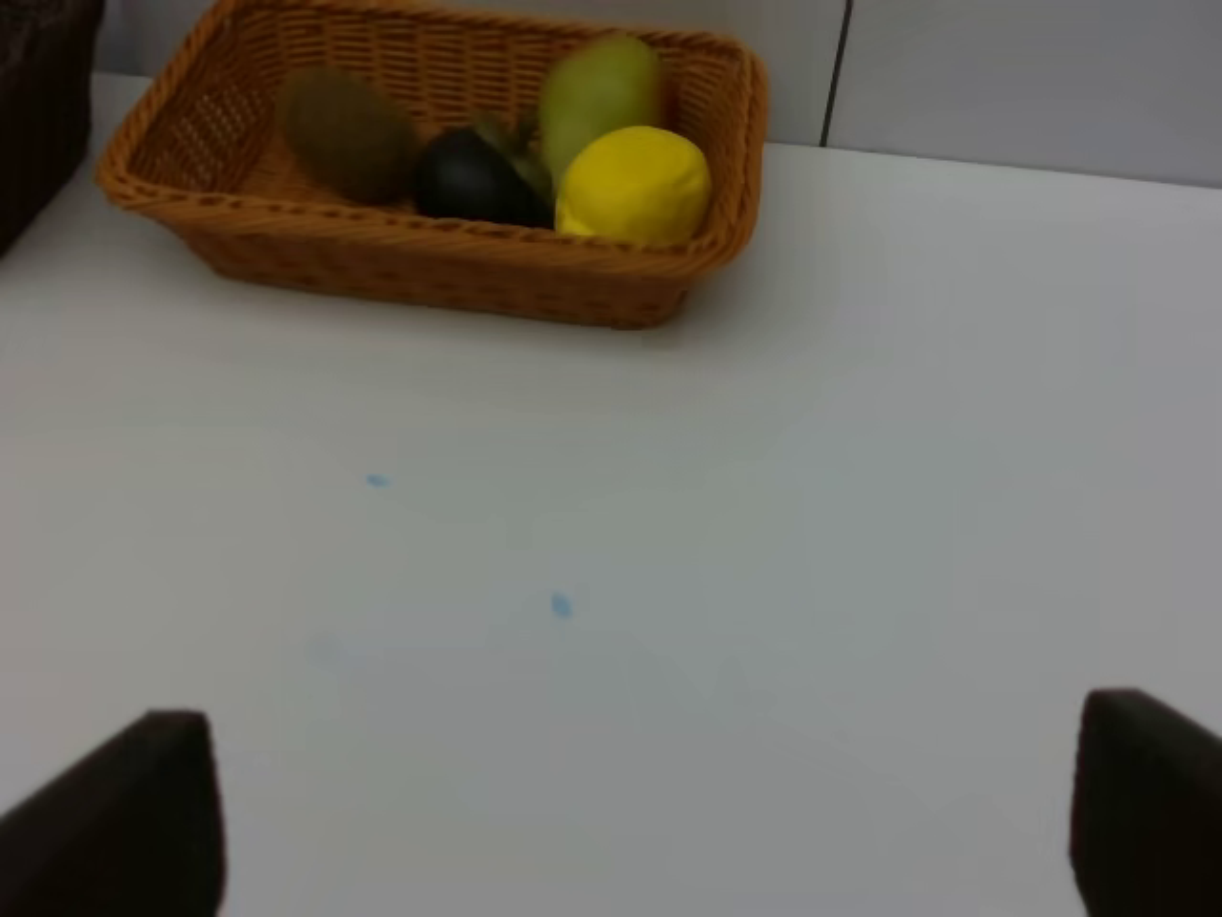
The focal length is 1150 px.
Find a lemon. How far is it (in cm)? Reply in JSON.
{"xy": [638, 186], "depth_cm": 51.7}
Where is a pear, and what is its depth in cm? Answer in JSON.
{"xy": [608, 86], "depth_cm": 55.9}
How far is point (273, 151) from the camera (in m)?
0.633
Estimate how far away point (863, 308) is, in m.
0.573
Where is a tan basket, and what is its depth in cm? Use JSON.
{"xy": [197, 161], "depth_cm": 58.2}
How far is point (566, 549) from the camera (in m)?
0.464
